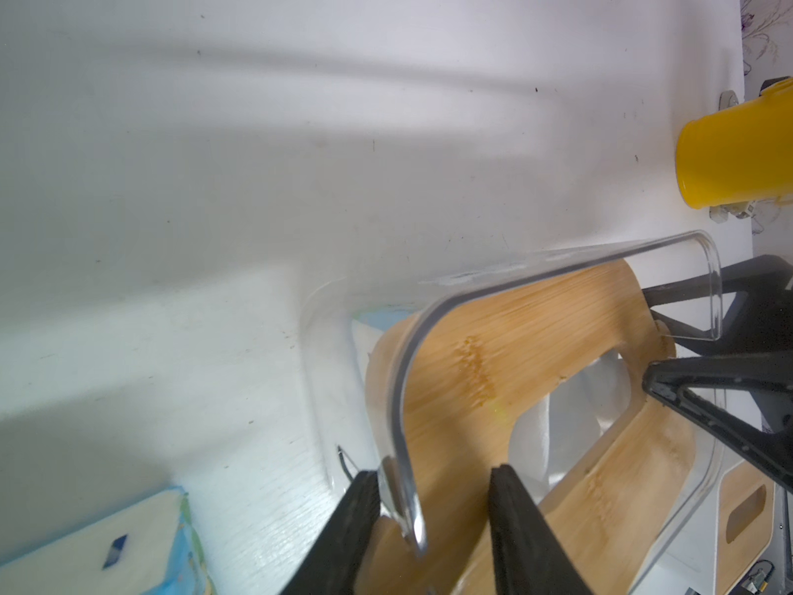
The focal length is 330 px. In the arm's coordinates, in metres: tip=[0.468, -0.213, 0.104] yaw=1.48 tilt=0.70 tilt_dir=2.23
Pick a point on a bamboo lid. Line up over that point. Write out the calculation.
Bamboo lid: pixel (507, 334)
Where the gripper would land: (436, 482)
Offset right in the image ~ 0.031 m
Offset up in the image ~ 0.037 m
Image right, in the arm's axes = (cos(yaw), sin(yaw)) = (cos(1.48), sin(1.48)) = (0.091, 0.996)
Image up, in the arm's axes = (-sin(yaw), cos(yaw)) = (-0.996, 0.091)
Move = offset right * image right + offset up * image up = 0.031 * (0.091, 0.996) + 0.037 * (-0.996, 0.091) = (-0.034, 0.034) m
Goal = tip + move = (0.468, -0.213) + (-0.034, 0.034) = (0.434, -0.179) m
Distance to move = sqrt((-0.034)**2 + 0.034**2) = 0.048 m
Lined up before moving (within 0.02 m)? 0.048 >= 0.02, so no
